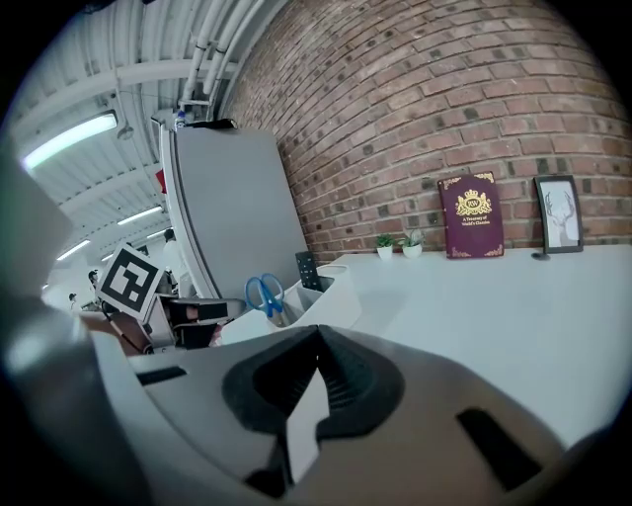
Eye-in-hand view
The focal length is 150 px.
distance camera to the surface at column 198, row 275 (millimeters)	460
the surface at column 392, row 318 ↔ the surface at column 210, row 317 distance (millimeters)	296
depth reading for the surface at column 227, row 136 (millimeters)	520
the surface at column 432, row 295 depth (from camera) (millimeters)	265
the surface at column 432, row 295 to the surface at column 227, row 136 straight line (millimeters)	939
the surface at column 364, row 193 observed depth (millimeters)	562
